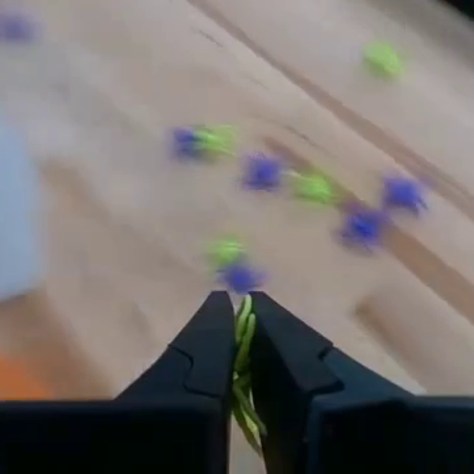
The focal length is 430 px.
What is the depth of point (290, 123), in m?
0.276
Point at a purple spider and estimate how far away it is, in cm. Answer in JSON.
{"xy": [403, 190], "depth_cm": 25.2}
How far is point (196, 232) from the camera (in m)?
0.276
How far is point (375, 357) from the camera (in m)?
0.239
